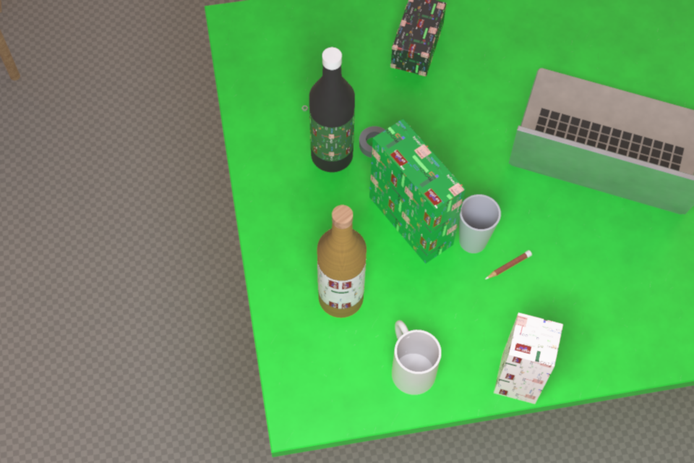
- depth of the spot at pixel (663, 55)
Round it.
- 2.1 metres
- Estimate the camera's range to the pencil @ (510, 264). Round it.
- 1.9 metres
- Please tell me the depth of the box @ (415, 190) as seen from the camera. Round it.
- 1.8 metres
- I'd like the distance from the camera to the mug @ (416, 359). Round it.
- 1.8 metres
- depth of the bottle @ (332, 116)
Round it.
- 1.8 metres
